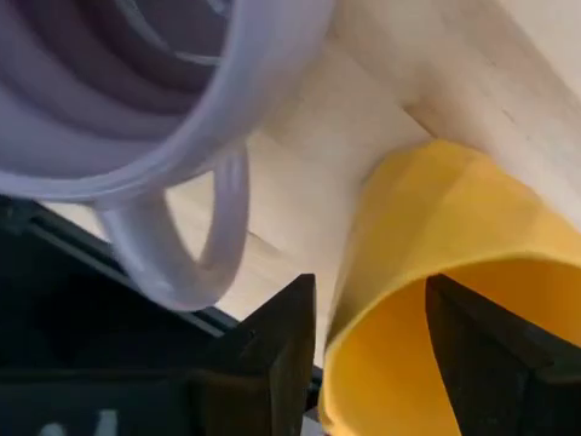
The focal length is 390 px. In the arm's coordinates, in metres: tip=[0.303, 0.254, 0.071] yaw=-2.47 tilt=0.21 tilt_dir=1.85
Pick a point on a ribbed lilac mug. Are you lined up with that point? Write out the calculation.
Ribbed lilac mug: at (116, 91)
Spot straight below the gripper: (375, 280)
Gap right in the image ≈ -0.075 m
Gap up in the image ≈ 0.047 m
Image right, in the arm's axes = (cos(yaw), sin(yaw)) = (cos(-2.47), sin(-2.47)) = (-0.783, -0.622)
Image up, in the arm's axes = (-sin(yaw), cos(yaw)) = (0.622, -0.783)
Move = gap right * image right + gap up * image up = -0.075 * (-0.783, -0.622) + 0.047 * (0.622, -0.783) = (0.088, 0.010) m
Goal = tip + move = (0.303, 0.254) + (0.088, 0.010) = (0.391, 0.264) m
Distance to move = sqrt(0.088^2 + 0.010^2) = 0.089 m
Lined up (within 0.02 m)? 0.089 >= 0.02, so no
